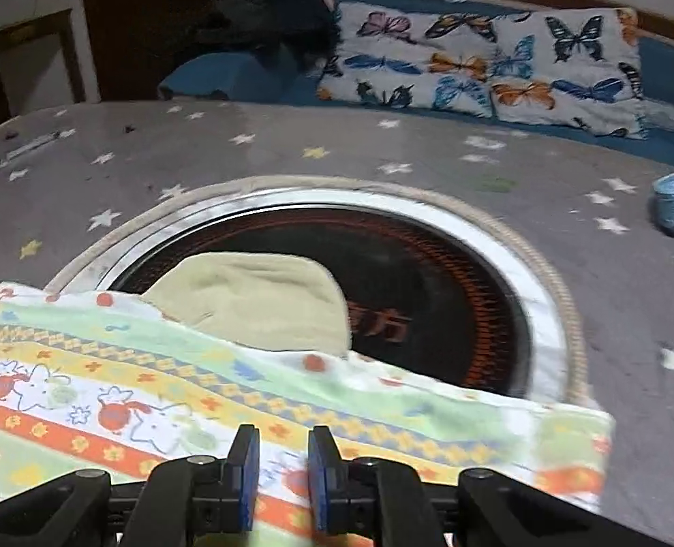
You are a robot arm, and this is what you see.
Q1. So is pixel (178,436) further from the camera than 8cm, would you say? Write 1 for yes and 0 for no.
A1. 1

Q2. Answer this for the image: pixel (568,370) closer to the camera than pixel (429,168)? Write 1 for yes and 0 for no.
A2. 1

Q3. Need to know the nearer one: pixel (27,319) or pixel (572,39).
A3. pixel (27,319)

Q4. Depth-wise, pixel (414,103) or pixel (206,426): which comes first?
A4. pixel (206,426)

